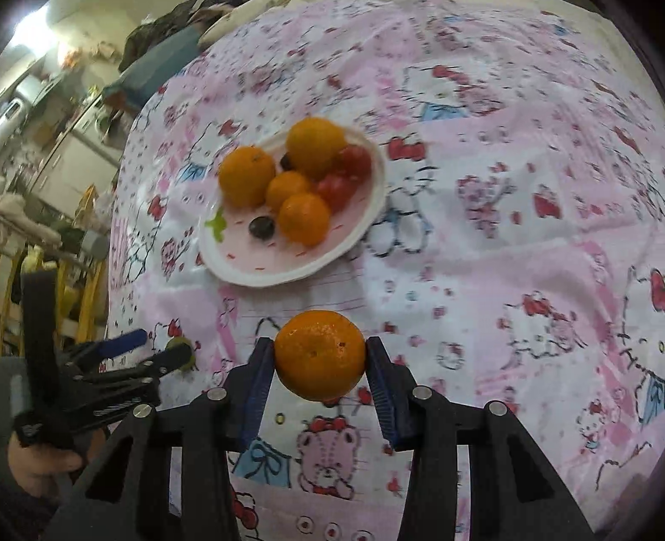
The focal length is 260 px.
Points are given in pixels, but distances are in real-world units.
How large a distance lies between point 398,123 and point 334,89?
121 mm

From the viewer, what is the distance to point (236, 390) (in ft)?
0.248

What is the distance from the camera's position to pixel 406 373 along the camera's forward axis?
0.284 ft

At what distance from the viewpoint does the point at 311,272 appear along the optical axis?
0.592ft

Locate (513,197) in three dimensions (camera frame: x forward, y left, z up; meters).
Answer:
(0.167, -0.145, 0.059)

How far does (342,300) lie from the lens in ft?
0.636

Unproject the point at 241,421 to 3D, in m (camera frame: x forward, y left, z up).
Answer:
(0.063, 0.026, -0.043)

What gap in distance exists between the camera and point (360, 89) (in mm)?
286

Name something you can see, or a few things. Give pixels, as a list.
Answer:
- white plate (328, 243)

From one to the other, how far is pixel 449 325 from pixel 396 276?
0.172 feet

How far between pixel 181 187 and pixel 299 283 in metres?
0.234

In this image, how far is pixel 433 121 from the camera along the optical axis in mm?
222

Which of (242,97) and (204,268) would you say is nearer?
(204,268)

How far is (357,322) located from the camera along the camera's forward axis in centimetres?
18.4

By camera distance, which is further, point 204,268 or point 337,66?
point 337,66

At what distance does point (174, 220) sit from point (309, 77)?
0.942 feet

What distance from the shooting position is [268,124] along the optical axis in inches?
11.82

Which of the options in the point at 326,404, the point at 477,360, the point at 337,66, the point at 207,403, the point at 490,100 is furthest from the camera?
the point at 337,66
